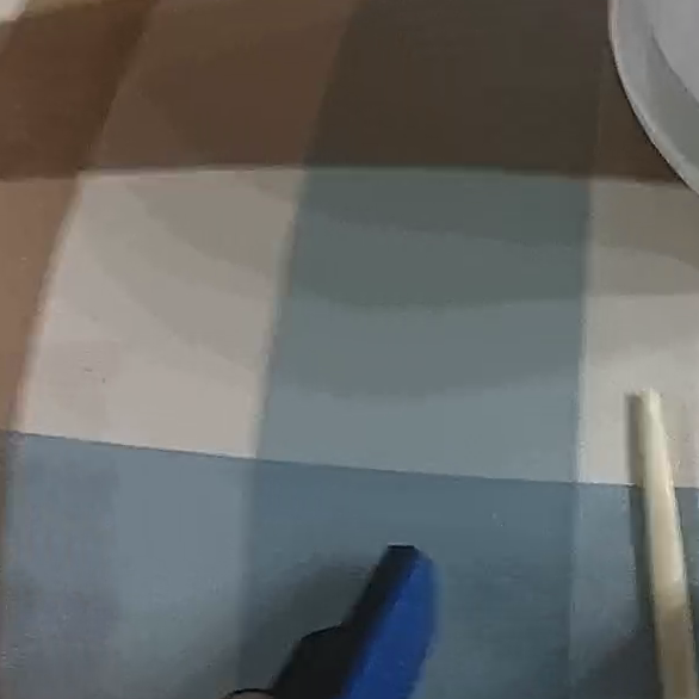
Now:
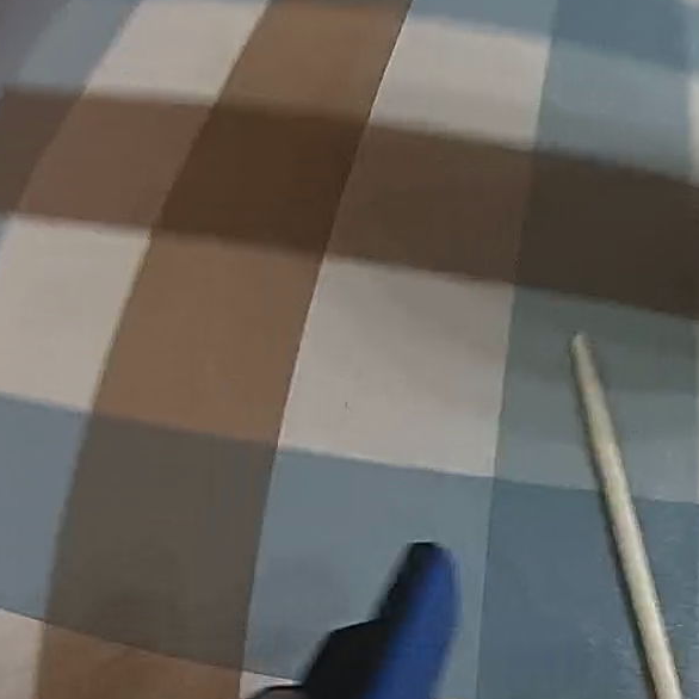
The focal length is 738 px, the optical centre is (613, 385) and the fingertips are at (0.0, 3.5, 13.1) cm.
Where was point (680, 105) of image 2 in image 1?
out of view
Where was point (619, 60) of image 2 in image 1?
out of view
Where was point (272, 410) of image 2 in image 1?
[13, 385]
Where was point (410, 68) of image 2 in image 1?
out of view
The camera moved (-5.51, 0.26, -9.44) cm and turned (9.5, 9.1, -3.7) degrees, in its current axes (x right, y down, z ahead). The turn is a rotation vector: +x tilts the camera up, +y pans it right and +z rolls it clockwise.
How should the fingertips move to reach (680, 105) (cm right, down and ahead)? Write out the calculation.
In image 1: out of view, so can't triangulate
Depth by eye ≈ 29.5 cm
Right of the camera ≈ 2.8 cm
Down from the camera ≈ -11.8 cm
Offset = (right, down, depth) - fingertips = (2.8, -11.8, 29.5) - (0.0, 3.5, 13.1) = (2.8, -15.3, 16.4) cm
If I closed now, would that point be between the fingertips? no
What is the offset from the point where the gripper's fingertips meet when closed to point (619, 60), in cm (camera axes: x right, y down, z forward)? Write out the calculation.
In image 1: out of view, so can't triangulate
Depth by eye ≈ 29.8 cm
Right of the camera ≈ 0.3 cm
Down from the camera ≈ -14.1 cm
Offset = (right, down, depth) - fingertips = (0.3, -14.1, 29.8) - (0.0, 3.5, 13.1) = (0.3, -17.6, 16.7) cm
If I closed now, would that point be between the fingertips? no
